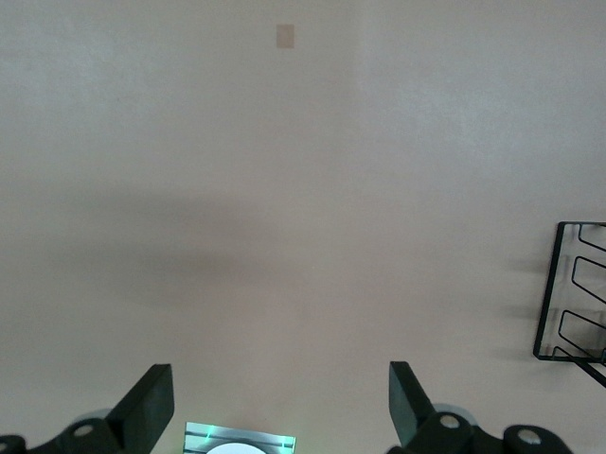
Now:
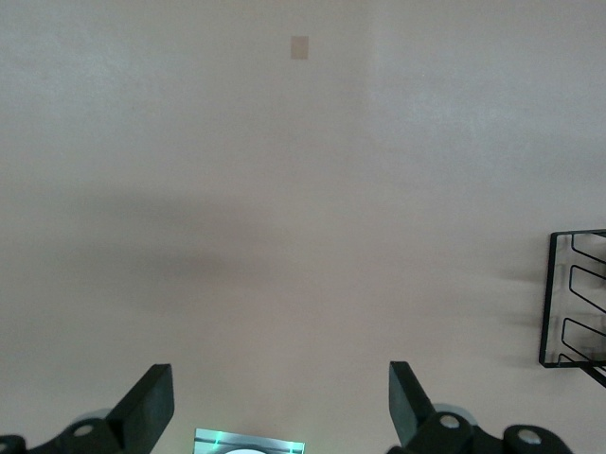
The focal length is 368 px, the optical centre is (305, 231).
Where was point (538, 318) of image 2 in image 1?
[536, 310]
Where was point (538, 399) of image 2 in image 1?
[532, 393]
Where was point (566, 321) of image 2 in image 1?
[565, 313]
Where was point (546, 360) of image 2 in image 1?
[541, 353]
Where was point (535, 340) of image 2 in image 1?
[529, 333]
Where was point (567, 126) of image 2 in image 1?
[561, 114]
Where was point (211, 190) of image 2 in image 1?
[198, 182]
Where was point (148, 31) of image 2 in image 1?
[131, 21]
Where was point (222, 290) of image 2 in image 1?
[210, 283]
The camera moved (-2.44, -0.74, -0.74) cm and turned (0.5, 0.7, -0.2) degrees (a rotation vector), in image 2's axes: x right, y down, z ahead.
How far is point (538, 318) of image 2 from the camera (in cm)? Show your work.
Match in image 1: (536, 310)
Lens distortion: small
With the camera's turn undone = (536, 310) rotated by (-0.5, -0.7, 0.2) degrees = (530, 314)
Disparity in x = 530 - 538 = -8 px, too small to triangulate
Estimated depth: about 58.5 cm
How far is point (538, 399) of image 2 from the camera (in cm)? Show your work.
Match in image 1: (532, 393)
Lens distortion: small
With the camera's turn undone = (532, 393) rotated by (-0.5, -0.7, 0.2) degrees = (526, 396)
Disparity in x = 526 - 538 = -12 px
Pixels from centre = 526 - 305 = 221 px
Depth = (focal length * move right - pixels from centre * move ahead) / disparity = (368 * (-2.44) - 221 * (-0.74)) / (-12) = (-897.92 - (-163.54)) / (-12) = -734.38 / (-12) = 61.2 cm
